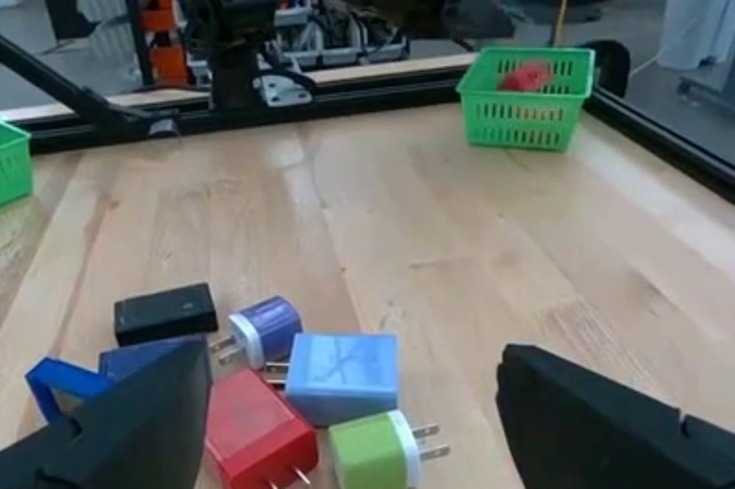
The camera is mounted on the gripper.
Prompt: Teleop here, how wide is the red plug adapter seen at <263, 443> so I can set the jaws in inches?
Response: 1.7 in.

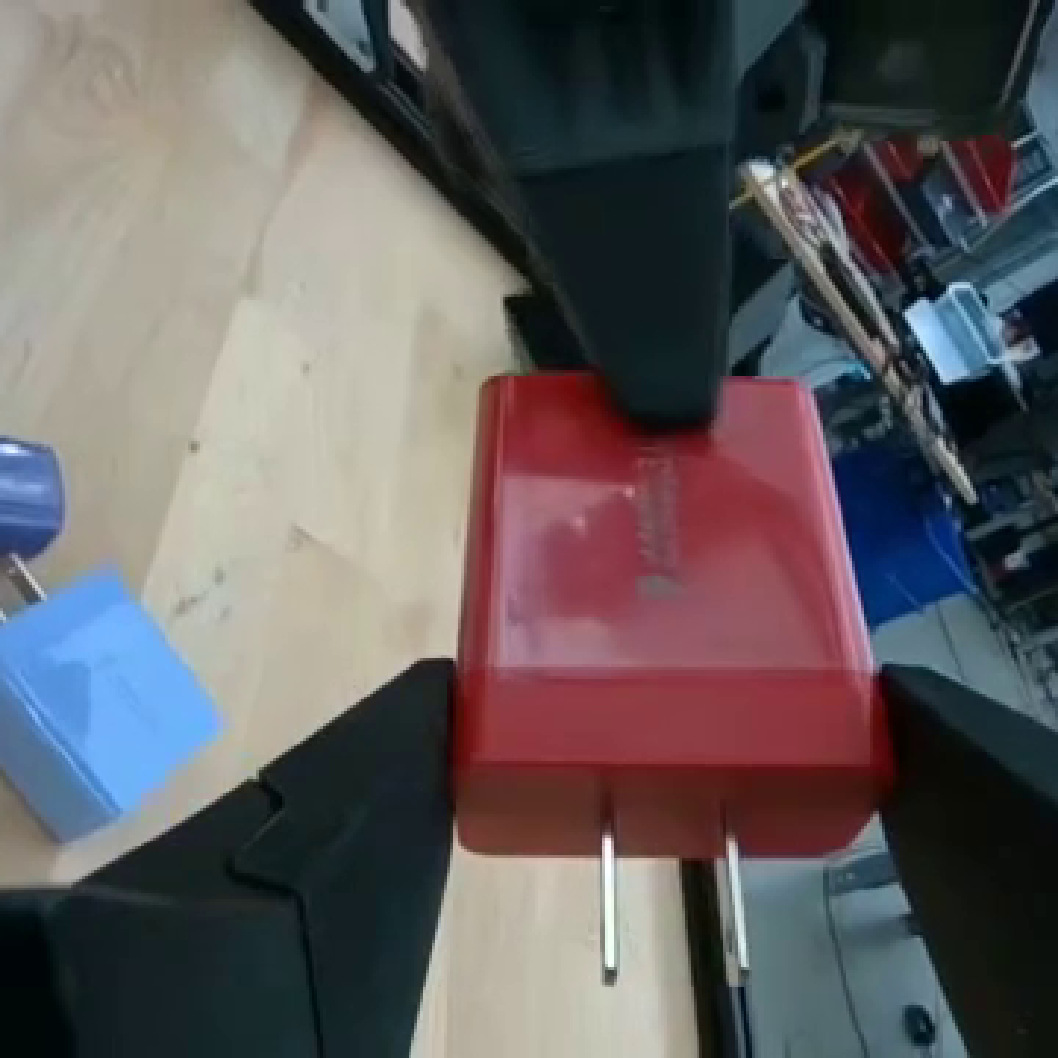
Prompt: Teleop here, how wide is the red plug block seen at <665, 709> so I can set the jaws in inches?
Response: 1.7 in.

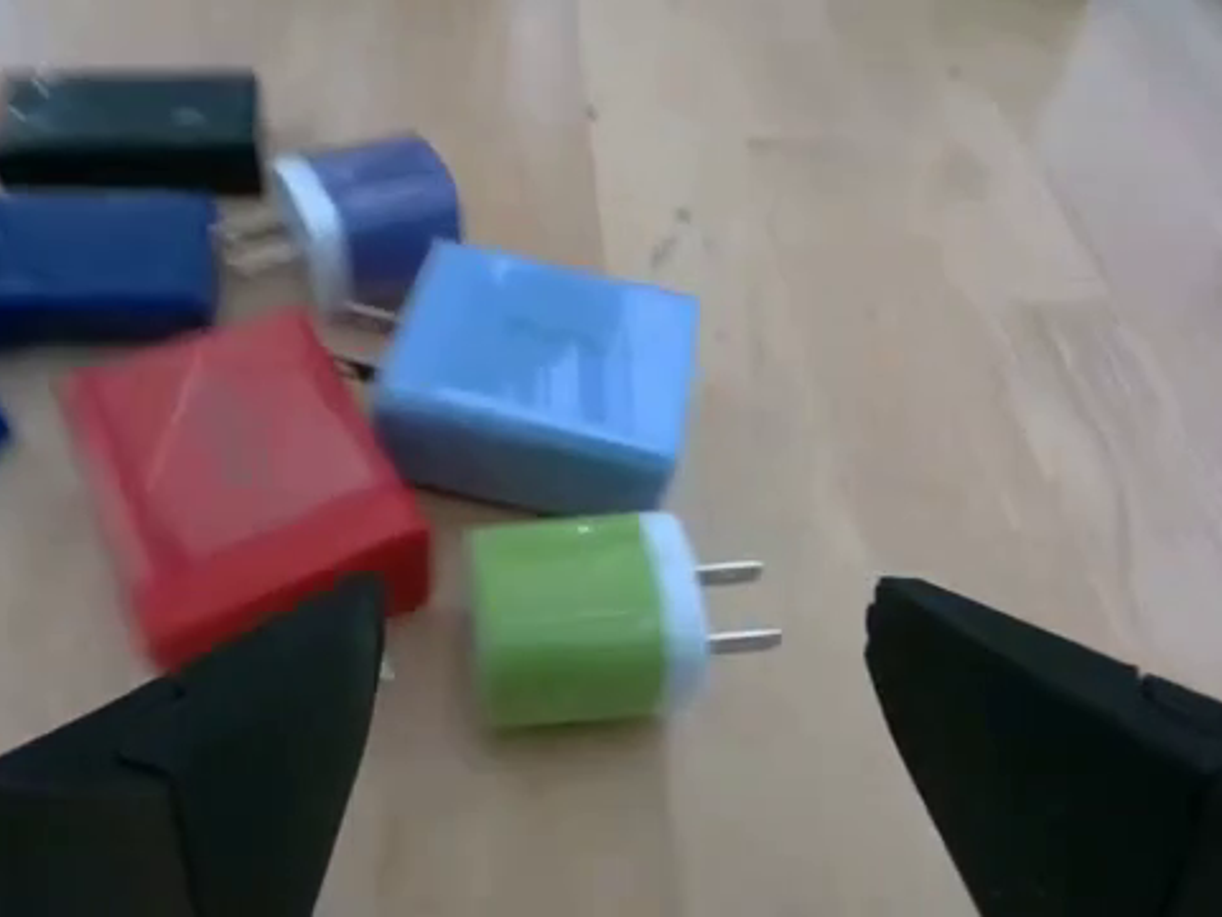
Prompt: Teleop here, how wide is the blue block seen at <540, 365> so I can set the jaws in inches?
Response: 2.1 in.

